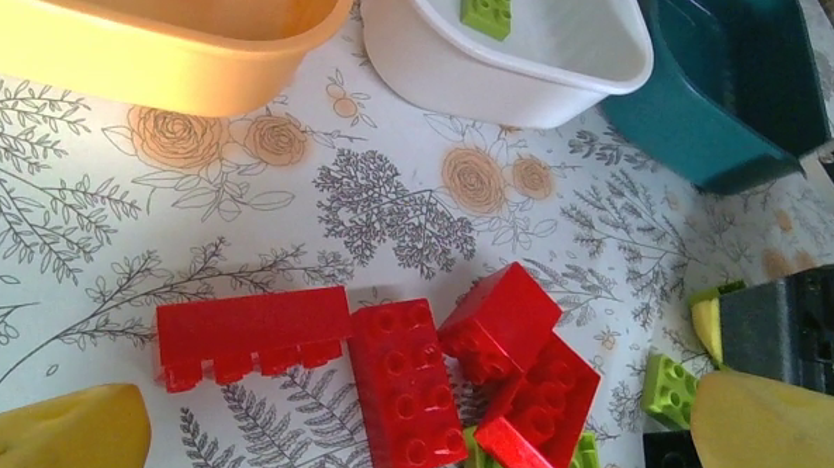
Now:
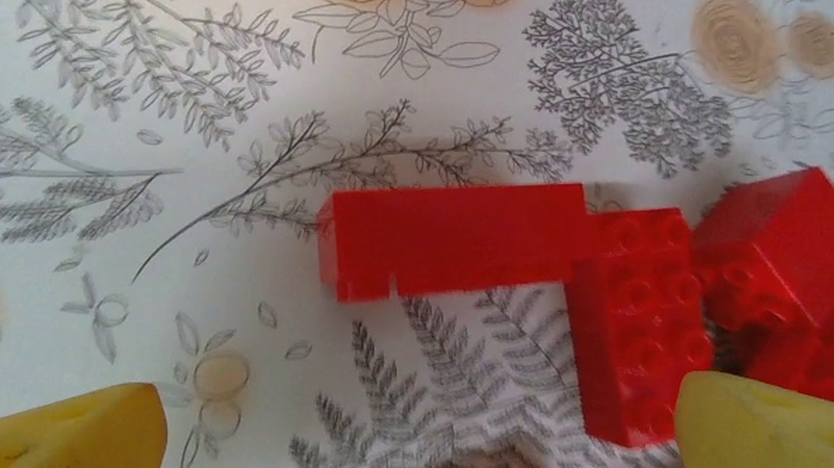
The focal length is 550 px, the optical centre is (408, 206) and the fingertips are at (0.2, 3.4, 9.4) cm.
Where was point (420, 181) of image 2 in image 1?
[234, 296]
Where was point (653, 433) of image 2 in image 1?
[413, 464]
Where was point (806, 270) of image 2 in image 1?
[512, 333]
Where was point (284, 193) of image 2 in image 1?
[124, 313]
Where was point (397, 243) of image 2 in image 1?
[206, 339]
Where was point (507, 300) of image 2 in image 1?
[306, 380]
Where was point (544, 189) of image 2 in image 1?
[319, 291]
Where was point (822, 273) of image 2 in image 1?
[524, 334]
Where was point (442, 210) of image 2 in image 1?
[242, 312]
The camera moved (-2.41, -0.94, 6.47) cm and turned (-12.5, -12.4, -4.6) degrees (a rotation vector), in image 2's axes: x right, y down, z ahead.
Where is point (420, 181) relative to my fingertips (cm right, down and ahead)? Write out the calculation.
In image 1: (234, 296)
Lens distortion: small
Without the rotation = (234, 296) rotated by (12.5, 12.4, 4.6) degrees = (358, 165)
Parallax in x = 358 − 420 = -62 px
Pixels from centre = 358 − 408 = -50 px
Depth = (focal length × move right − pixels from centre × move ahead) ÷ parallax = (550 × (-2.41) − (-50) × 6.47) ÷ (-62) = (-1325.5 − (-323.5)) ÷ (-62) = -1002 ÷ (-62) = 16.2 cm
Right of the camera = (x − centre x) × depth ÷ focal length = (420 − 408) × 16.2 ÷ 550 = 0.4 cm
Down from the camera = (y − centre y) × depth ÷ focal length = (181 − 206) × 16.2 ÷ 550 = -0.7 cm
Offset = (right, down, depth) − fingertips = (0.4, -0.7, 16.2) − (0.2, 3.4, 9.4) = (0.2, -4.1, 6.8) cm
Is that point where the fingertips would close? no
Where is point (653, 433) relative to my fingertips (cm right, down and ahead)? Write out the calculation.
In image 1: (413, 464)
Lens distortion: small
Without the rotation = (413, 464) rotated by (12.5, 12.4, 4.6) degrees = (514, 337)
Parallax in x = 514 − 653 = -139 px
Pixels from centre = 514 − 408 = 106 px
Depth = (focal length × move right − pixels from centre × move ahead) ÷ parallax = (550 × (-2.41) − 106 × 6.47) ÷ (-139) = (-1325.5 − 685.82) ÷ (-139) = -2011.32 ÷ (-139) = 14.5 cm
Right of the camera = (x − centre x) × depth ÷ focal length = (653 − 408) × 14.5 ÷ 550 = 6.5 cm
Down from the camera = (y − centre y) × depth ÷ focal length = (433 − 206) × 14.5 ÷ 550 = 6.0 cm
Offset = (right, down, depth) − fingertips = (6.5, 6.0, 14.5) − (0.2, 3.4, 9.4) = (6.3, 2.6, 5.1) cm
Is that point where the fingertips would close? no
